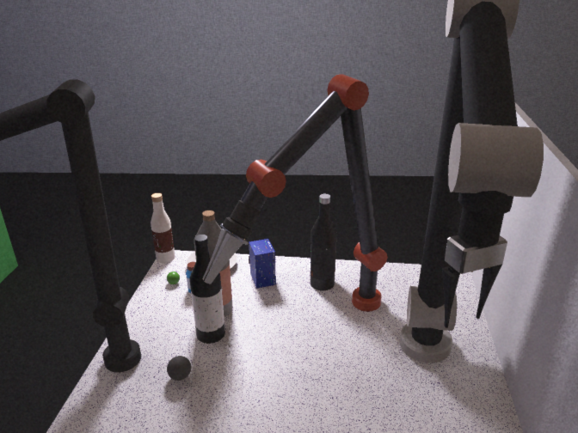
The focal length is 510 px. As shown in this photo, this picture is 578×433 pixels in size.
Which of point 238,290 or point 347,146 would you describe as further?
point 238,290

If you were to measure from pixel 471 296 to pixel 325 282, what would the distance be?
0.442 meters

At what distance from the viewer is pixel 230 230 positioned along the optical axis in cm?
113.0

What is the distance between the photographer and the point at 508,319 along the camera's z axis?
1.227 metres

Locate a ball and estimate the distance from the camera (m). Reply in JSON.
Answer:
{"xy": [179, 368], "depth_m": 1.218}

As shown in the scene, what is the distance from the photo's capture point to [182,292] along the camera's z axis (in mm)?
1551

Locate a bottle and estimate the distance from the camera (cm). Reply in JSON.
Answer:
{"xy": [162, 231], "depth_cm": 163.3}

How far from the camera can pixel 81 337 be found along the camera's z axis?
2404 mm

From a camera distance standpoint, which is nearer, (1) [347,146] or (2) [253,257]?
(1) [347,146]

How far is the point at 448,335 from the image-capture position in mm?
1316

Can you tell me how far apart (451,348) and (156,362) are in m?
0.756

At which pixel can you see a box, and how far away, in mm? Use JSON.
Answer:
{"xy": [262, 263], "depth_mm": 1525}

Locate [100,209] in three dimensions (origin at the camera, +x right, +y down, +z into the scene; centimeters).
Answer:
(-39.0, -1.5, 108.8)

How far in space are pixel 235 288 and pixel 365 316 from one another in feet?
1.329

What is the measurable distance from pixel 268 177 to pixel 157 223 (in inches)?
24.82

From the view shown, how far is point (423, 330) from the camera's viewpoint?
1.267 meters

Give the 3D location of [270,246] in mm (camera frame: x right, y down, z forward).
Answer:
(-55, 91, 1543)

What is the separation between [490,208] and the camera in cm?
72.7

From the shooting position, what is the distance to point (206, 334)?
134.3 centimetres
